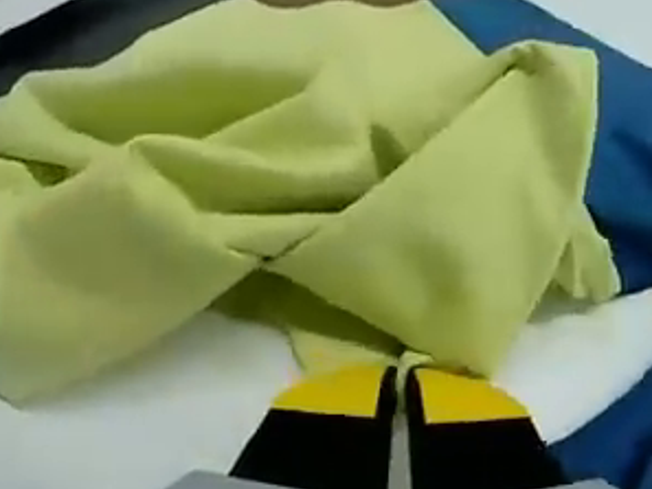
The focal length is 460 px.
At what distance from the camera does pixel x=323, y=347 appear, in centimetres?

It's 13.2 cm away.

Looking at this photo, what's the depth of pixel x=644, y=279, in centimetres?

Roughly 12.6 cm.

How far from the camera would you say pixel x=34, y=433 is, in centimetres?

Its depth is about 13.1 cm.

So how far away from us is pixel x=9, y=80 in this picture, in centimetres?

Somewhere near 23.4 cm.

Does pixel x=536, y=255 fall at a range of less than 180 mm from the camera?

yes

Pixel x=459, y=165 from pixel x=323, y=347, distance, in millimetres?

Estimated: 64 mm.

